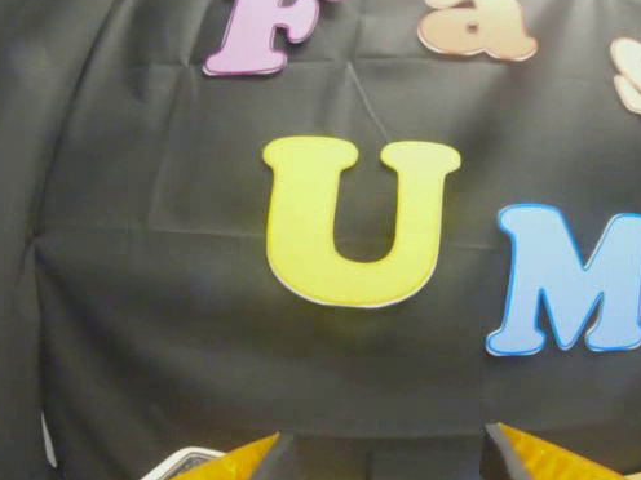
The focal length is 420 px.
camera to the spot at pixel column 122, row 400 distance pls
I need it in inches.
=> 29.7 inches, roughly.
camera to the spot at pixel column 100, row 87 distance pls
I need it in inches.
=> 31.9 inches, roughly.
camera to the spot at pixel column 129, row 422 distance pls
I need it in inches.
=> 29.4 inches, roughly.
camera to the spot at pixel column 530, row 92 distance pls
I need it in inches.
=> 27.6 inches, roughly.
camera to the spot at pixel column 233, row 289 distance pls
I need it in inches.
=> 28.9 inches, roughly.
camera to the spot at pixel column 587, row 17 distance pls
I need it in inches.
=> 27.4 inches, roughly.
